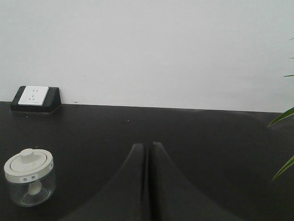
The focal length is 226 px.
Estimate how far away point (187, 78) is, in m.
0.842
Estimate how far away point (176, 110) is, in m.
0.855
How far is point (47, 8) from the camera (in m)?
0.764
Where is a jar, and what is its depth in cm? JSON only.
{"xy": [30, 177], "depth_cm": 38.7}
